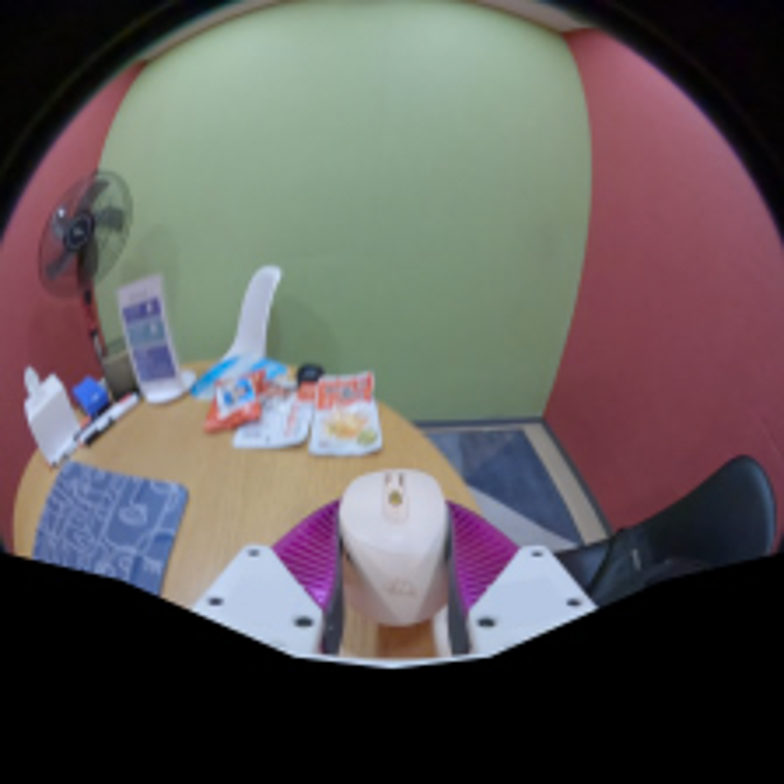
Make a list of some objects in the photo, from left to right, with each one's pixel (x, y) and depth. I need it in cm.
white sign stand: [159, 376], 38.9 cm
snack package: [236, 400], 37.2 cm
white plastic chair: [253, 320], 82.7 cm
snack package: [285, 421], 37.4 cm
black round object: [309, 372], 46.3 cm
snack package: [348, 421], 38.8 cm

